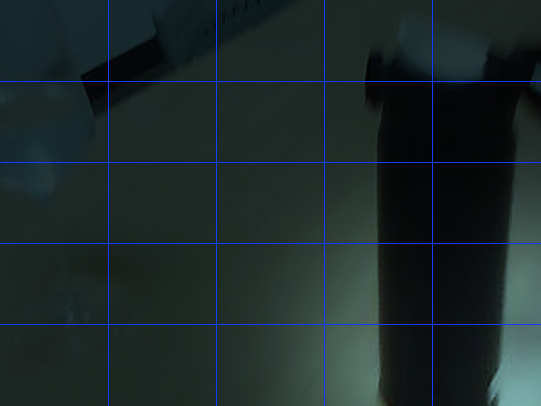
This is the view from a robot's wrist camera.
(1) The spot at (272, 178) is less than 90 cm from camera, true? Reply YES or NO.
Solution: YES
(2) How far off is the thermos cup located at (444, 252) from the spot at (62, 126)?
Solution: 21.9 cm
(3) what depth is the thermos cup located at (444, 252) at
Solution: 37.6 cm
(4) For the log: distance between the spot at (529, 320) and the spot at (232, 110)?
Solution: 42.6 cm
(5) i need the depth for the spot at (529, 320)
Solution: 51.3 cm
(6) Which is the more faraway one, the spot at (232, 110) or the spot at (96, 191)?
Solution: The spot at (232, 110)
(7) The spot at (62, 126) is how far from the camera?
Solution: 45.2 cm
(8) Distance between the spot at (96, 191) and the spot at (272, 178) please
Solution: 15.3 cm
